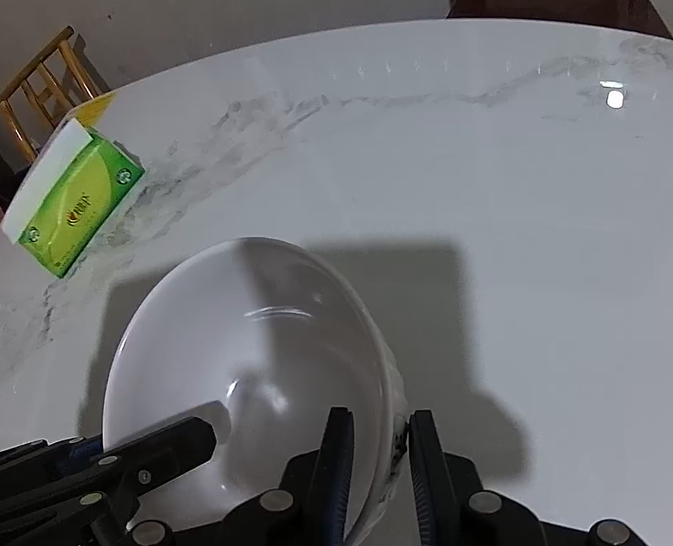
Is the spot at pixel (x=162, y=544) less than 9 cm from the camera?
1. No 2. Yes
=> 2. Yes
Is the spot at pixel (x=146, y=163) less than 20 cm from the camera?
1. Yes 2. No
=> 2. No
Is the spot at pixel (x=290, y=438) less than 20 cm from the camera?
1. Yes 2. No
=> 1. Yes
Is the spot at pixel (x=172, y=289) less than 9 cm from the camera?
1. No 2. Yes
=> 1. No
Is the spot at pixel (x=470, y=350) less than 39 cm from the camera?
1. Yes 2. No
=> 1. Yes
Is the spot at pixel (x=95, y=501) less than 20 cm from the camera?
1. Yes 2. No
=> 1. Yes
